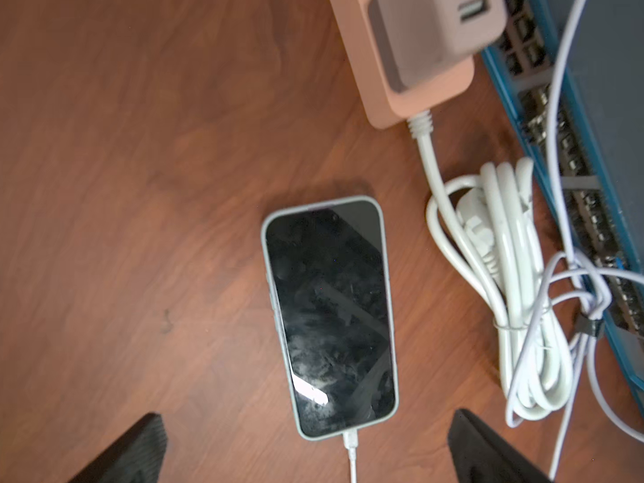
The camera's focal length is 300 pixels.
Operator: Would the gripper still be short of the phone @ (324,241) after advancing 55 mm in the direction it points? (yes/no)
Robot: Yes
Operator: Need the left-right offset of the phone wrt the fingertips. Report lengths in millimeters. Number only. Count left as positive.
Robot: -8
